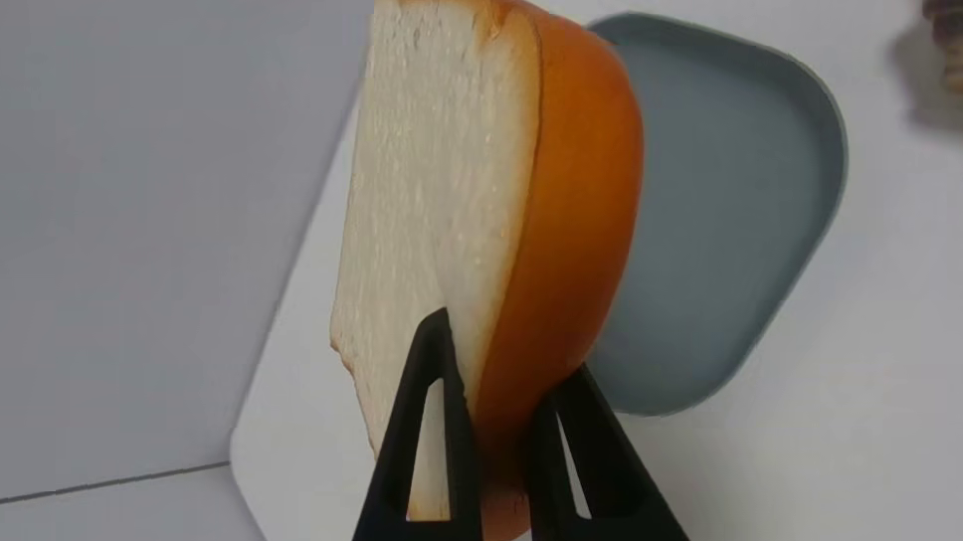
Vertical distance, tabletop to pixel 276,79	5.3 cm
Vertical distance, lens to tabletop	24.0 cm
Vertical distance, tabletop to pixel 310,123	2.2 cm
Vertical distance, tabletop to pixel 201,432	3.2 cm
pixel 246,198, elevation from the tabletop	5.0 cm
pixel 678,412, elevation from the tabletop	0.0 cm
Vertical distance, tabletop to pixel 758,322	0.0 cm
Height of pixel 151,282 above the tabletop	9.6 cm
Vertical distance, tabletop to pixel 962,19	3.4 cm
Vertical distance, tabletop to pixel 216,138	7.8 cm
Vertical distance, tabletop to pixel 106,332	11.7 cm
